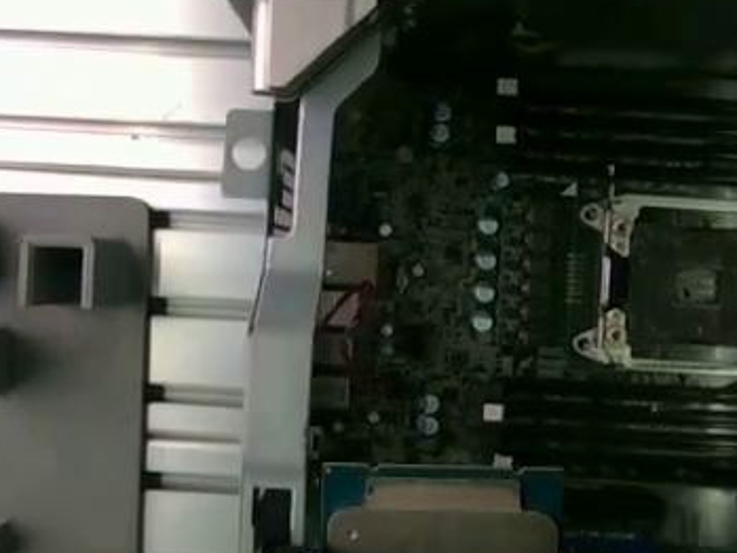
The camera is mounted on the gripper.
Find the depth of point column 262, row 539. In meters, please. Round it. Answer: 0.21 meters
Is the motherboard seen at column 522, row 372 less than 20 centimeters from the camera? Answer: No
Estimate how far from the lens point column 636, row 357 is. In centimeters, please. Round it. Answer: 36 centimeters
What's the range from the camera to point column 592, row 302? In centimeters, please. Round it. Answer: 36 centimeters
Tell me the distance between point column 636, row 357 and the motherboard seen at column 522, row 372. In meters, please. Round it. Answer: 0.05 meters
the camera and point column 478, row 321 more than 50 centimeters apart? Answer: No
